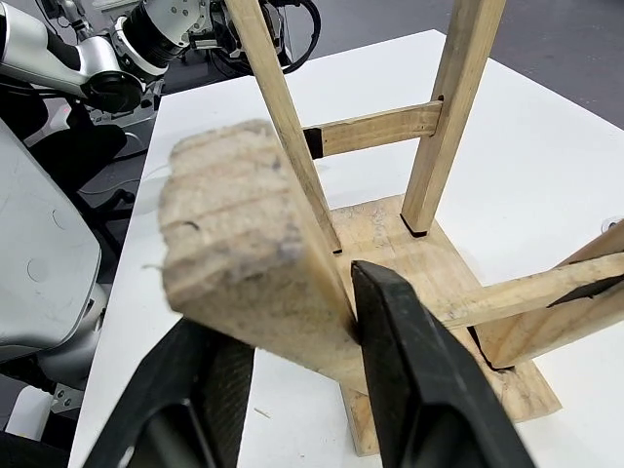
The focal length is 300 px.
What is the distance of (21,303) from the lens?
0.26 m

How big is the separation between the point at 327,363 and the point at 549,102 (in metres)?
0.56

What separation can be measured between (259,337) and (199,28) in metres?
0.41

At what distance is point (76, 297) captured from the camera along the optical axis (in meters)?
0.31

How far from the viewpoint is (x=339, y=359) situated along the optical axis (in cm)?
9.3

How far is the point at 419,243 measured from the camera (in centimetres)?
30.9

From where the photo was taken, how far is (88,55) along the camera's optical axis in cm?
35.0

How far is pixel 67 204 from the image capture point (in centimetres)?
33.1

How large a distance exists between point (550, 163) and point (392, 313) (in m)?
0.43

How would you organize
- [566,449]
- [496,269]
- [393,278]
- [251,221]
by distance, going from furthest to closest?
[496,269]
[566,449]
[393,278]
[251,221]

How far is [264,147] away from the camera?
0.07 metres

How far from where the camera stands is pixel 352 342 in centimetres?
8.4

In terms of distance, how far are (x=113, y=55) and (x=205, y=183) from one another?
16.91 inches

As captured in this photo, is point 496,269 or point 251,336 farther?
point 496,269

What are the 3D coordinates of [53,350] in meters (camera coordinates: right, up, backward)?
(-0.277, -0.106, -0.319)

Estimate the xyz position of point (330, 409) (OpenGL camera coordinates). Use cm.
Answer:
(1.6, -12.3, -23.2)

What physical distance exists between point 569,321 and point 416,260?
0.15 metres

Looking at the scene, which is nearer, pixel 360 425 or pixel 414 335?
pixel 414 335

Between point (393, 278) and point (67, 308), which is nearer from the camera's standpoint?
point (393, 278)

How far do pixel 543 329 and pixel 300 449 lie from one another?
180 mm

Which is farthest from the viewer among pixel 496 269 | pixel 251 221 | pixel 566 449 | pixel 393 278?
pixel 496 269

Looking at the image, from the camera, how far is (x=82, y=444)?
25.4 centimetres

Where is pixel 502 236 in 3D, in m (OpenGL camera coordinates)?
(0.204, 0.017, -0.312)
